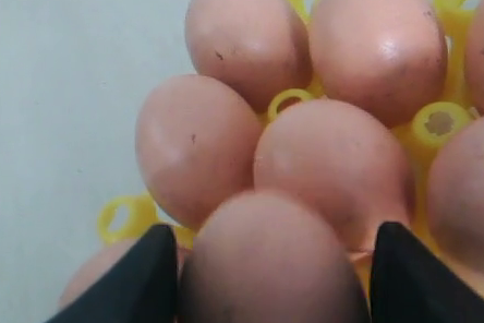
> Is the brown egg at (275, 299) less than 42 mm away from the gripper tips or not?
Yes
